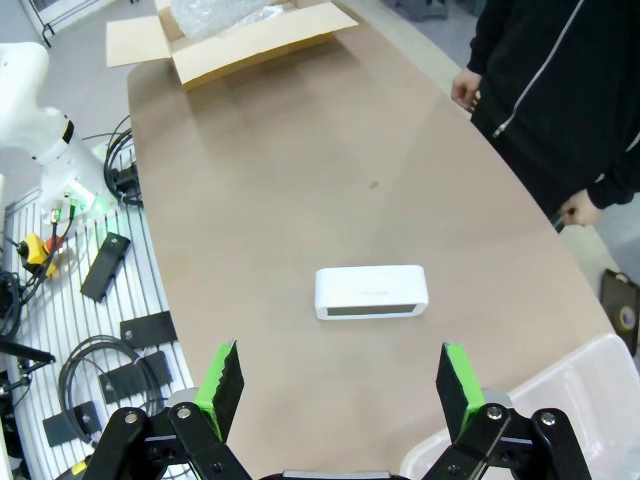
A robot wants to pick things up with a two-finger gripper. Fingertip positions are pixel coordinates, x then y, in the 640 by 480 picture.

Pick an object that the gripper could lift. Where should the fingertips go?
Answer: [[362, 261], [374, 328]]

